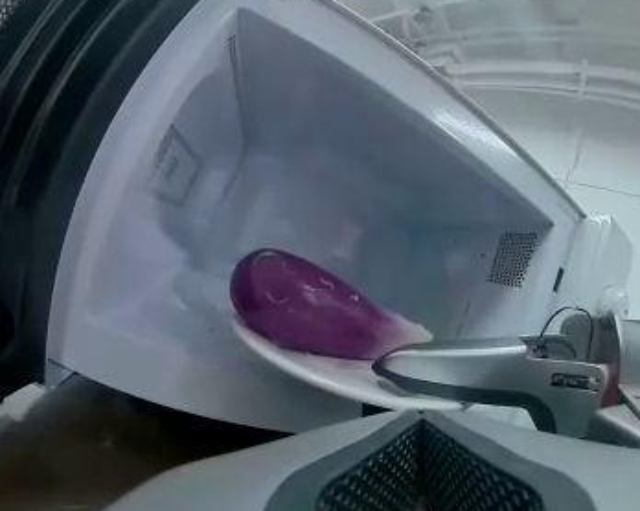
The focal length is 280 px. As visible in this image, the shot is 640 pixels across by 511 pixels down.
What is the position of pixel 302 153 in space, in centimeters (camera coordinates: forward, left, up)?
(35.5, 2.6, 12.8)

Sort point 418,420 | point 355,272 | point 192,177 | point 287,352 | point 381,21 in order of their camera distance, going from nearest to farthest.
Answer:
point 418,420
point 287,352
point 192,177
point 355,272
point 381,21

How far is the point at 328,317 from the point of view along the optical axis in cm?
14.7

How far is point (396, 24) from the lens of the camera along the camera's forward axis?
7.009ft

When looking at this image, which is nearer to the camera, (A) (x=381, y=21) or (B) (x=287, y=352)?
(B) (x=287, y=352)

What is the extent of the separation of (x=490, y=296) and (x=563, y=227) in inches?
3.85

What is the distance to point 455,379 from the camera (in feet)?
0.380

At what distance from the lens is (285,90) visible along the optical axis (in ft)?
0.677

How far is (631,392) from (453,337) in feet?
0.687

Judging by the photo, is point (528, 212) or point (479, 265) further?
point (479, 265)

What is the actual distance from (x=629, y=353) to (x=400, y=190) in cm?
30.2

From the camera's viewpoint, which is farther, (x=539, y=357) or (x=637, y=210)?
(x=637, y=210)

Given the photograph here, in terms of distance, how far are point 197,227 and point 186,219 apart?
2.3 cm

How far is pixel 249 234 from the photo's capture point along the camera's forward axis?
1.304 feet

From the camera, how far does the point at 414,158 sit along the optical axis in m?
0.222

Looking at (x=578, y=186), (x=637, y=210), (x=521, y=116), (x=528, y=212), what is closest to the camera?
(x=528, y=212)

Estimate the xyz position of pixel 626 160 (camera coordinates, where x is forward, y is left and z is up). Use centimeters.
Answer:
(113.8, -211.5, 76.9)

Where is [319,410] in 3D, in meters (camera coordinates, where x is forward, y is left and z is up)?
(0.154, 0.005, -0.090)

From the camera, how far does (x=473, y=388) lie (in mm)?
110

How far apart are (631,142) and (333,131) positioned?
251.2 cm

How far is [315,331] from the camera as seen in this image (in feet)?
0.484

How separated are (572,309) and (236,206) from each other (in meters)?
0.409

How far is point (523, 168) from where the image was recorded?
16.8cm
